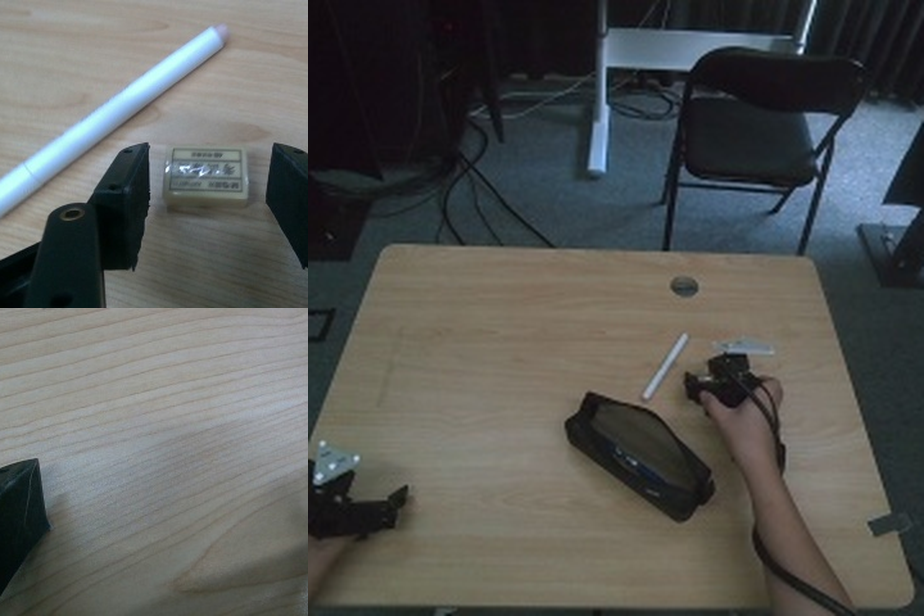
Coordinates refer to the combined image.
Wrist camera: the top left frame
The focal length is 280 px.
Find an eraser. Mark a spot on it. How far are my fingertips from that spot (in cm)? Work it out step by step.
Where the fingertips would meet: at (203, 169), depth ≈ 11.2 cm
Eraser: at (205, 175), depth ≈ 10.6 cm
Forward = object depth − fingertip depth = 10.6 − 11.2 = -0.6 cm
Right of the fingertips ≈ 0.0 cm
Down from the fingertips ≈ 0.2 cm
Total distance = √(forward² + right² + down²) = √((-0.6)² + 0.0² + 0.2²) = 0.6 cm
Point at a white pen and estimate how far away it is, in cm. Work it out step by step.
Position in the image: (104, 118)
Edge pixels: (91, 113), (107, 134)
Size in the image = √((107 − 91)² + (134 − 113)²) = 26 px
Actual size ≈ 1.2 cm
Distance = focal length × actual size / size in the image = 280 × 1.2 / 26 = 12.9 cm
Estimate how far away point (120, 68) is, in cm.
15.5
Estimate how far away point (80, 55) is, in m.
0.16
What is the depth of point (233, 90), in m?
0.14
